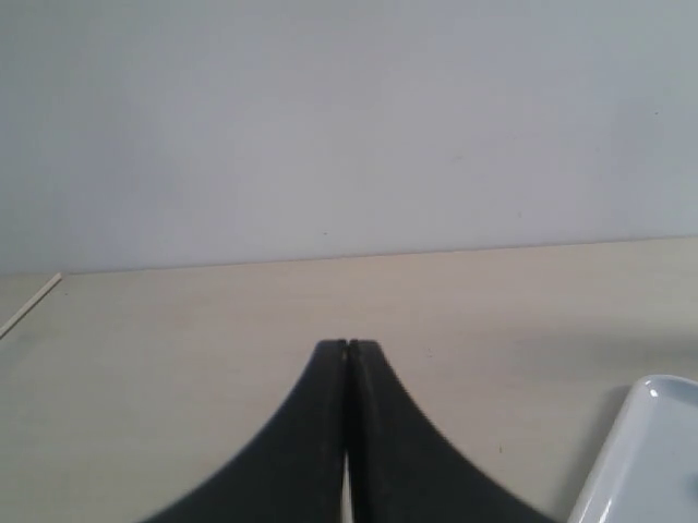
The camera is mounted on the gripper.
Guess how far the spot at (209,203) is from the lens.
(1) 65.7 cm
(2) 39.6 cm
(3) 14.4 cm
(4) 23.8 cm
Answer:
(1)
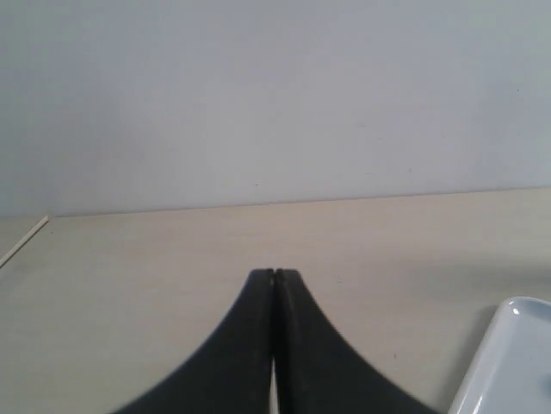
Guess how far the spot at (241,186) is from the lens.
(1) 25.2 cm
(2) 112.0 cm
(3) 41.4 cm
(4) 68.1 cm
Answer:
(4)
